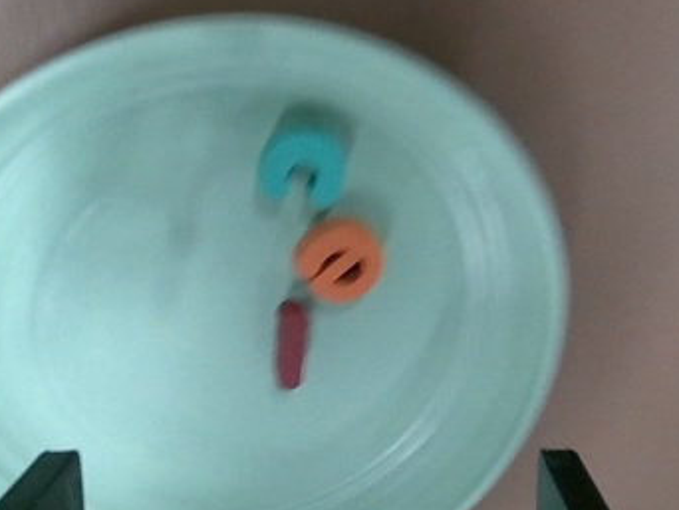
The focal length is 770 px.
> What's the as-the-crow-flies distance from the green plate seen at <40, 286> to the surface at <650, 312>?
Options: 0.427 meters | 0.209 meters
0.209 meters
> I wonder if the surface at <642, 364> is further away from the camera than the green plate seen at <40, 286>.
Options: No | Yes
Yes
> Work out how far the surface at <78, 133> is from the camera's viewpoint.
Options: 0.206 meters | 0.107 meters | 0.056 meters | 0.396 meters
0.206 meters
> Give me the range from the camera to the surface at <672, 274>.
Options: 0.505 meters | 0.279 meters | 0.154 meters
0.279 meters
